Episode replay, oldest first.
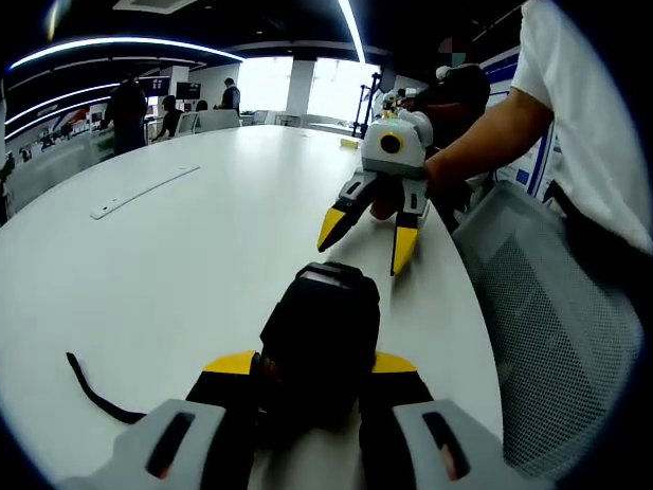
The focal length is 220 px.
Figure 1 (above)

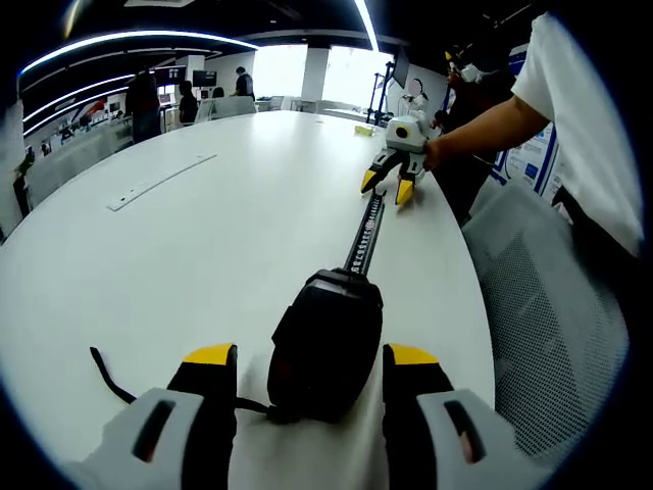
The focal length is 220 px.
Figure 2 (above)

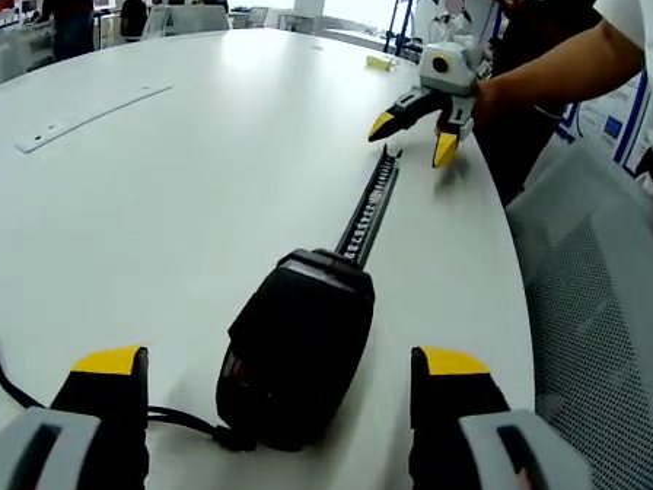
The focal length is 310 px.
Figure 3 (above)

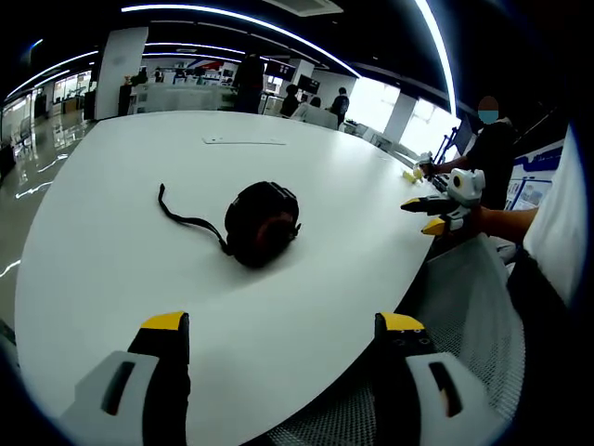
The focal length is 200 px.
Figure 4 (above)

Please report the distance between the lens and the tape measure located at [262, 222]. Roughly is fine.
Looks like 8 inches.
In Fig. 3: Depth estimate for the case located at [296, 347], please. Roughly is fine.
Its depth is about 4 inches.
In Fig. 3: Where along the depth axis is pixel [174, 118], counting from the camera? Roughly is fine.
It's about 14 inches away.
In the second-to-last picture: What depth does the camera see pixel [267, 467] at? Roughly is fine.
Looks like 5 inches.
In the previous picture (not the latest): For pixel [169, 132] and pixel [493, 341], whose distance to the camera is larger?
I think pixel [169, 132].
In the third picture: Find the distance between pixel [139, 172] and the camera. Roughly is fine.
Its depth is about 10 inches.
